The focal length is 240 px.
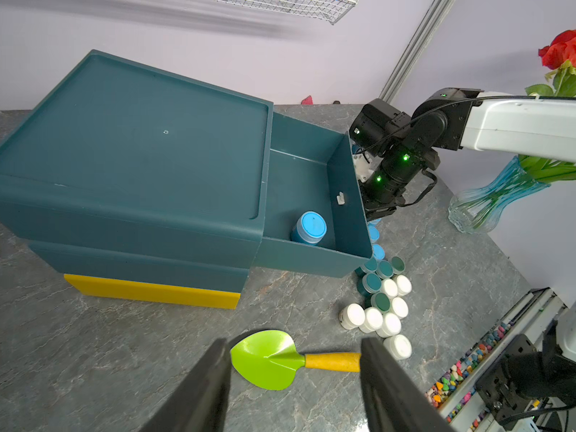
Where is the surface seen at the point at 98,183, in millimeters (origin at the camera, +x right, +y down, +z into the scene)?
(-148, -24, 192)

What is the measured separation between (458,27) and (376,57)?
223 millimetres

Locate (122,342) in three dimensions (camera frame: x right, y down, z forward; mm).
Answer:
(-215, 154, 322)

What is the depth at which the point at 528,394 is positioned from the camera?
0.407 m

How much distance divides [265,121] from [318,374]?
347mm

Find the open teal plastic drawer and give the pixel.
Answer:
(350,209)

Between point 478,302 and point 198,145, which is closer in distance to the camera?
point 198,145

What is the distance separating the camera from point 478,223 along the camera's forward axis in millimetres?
627

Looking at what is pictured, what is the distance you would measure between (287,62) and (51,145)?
59.2cm

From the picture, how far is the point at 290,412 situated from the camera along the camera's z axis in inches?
13.15

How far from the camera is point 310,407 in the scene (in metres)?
0.343

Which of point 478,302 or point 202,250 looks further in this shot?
point 478,302

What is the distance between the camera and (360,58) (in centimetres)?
73.9

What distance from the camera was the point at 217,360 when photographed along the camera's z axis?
0.272 feet

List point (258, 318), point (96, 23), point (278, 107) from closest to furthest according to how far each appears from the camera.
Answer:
point (258, 318)
point (96, 23)
point (278, 107)

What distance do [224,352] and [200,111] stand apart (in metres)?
0.245

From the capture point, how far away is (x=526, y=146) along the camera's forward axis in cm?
25.2

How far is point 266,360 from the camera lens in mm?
354
